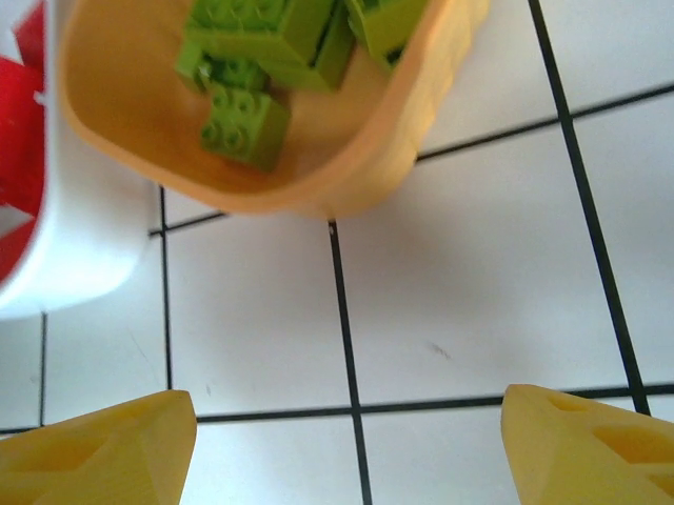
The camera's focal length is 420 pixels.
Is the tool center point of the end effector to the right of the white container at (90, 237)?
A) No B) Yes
B)
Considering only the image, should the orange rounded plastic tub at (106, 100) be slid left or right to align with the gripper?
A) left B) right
B)
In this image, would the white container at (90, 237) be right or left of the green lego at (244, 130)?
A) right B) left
B)
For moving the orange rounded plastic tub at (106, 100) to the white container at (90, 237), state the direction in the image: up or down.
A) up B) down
B)
